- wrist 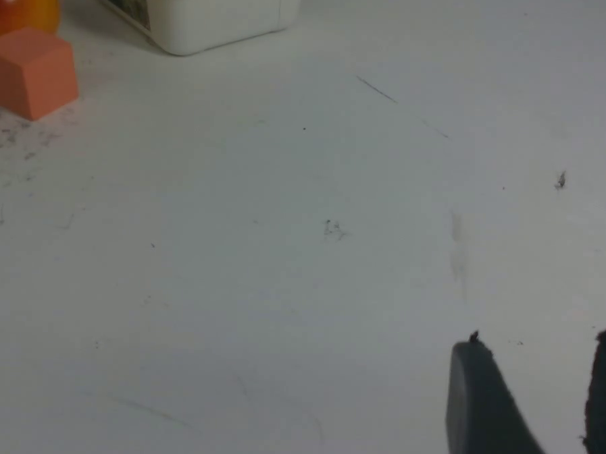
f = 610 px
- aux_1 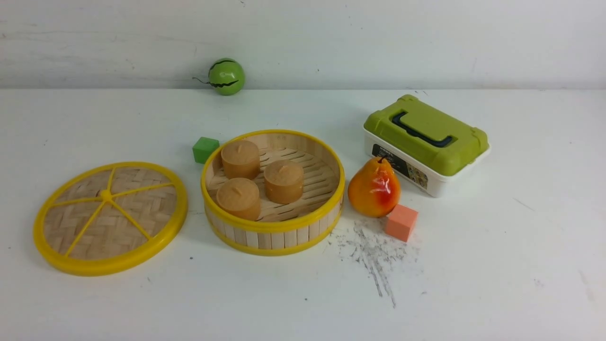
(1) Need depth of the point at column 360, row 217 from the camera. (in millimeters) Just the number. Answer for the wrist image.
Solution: 321
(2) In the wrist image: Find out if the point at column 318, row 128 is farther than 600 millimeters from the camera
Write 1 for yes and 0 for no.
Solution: 0
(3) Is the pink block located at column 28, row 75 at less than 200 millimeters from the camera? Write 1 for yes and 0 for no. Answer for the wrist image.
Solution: 0
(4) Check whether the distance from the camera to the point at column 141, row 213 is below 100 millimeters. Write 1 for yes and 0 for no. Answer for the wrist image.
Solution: 0
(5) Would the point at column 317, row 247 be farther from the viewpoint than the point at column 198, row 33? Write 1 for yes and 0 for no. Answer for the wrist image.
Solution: 0
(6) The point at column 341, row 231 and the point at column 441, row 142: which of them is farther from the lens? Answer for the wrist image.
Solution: point at column 441, row 142
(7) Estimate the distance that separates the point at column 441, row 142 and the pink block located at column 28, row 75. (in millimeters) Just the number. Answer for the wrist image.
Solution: 237
